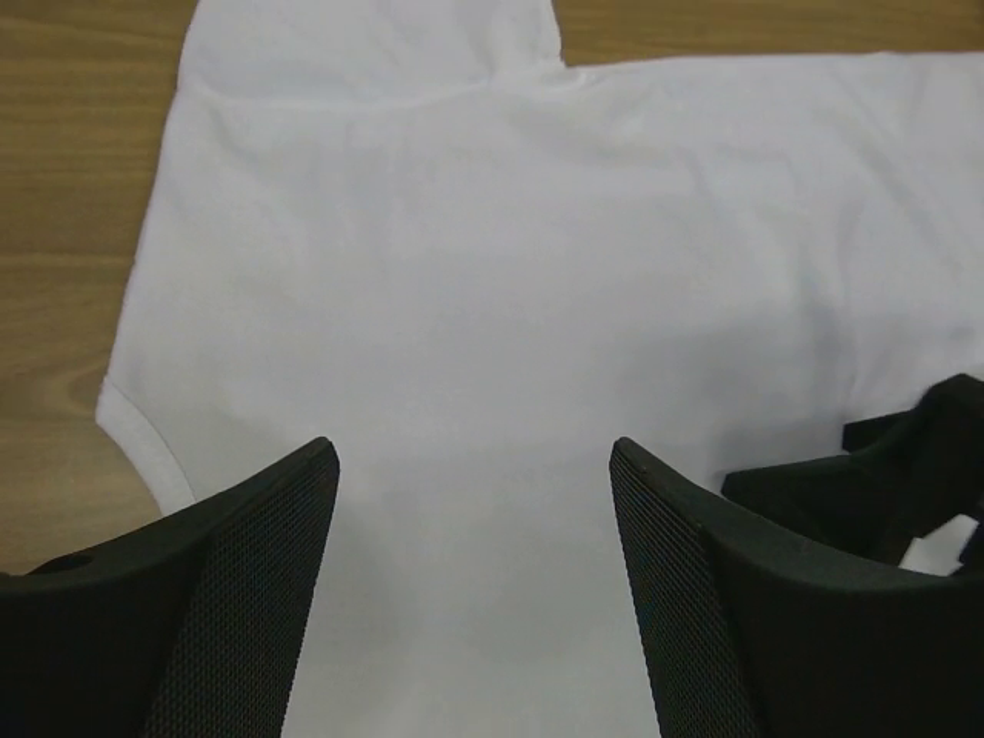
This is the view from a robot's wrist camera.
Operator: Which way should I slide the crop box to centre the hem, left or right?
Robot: Left.
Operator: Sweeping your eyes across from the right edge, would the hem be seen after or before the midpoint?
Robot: After.
